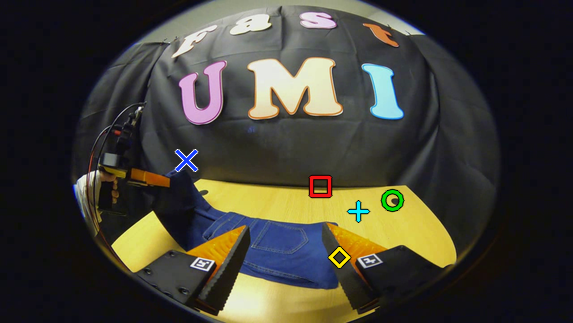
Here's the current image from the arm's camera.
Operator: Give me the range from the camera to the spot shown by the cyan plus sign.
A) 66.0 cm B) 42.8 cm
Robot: B
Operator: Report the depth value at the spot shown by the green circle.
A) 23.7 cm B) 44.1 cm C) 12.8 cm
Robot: B
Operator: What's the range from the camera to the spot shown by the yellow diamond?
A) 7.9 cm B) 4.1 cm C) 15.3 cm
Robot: A
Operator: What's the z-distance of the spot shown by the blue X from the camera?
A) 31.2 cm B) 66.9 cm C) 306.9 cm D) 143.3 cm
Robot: B
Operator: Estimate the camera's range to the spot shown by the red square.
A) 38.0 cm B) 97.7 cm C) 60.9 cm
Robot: C
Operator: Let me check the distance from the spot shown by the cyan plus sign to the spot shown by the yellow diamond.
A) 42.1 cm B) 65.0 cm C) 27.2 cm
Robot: A
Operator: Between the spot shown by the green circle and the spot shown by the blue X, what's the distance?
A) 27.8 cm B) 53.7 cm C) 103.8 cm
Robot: C
